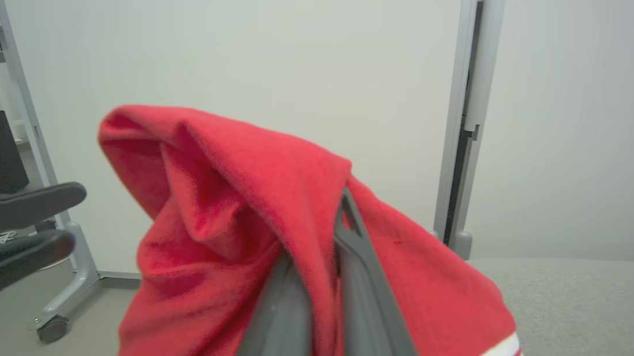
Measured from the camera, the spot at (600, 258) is 659 millimeters away.
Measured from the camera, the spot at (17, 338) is 717 millimeters away.
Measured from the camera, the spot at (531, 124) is 570 millimeters away.
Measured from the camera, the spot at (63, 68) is 640 millimeters away.
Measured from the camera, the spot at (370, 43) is 555 millimeters away.
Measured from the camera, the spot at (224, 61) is 598 millimeters away.
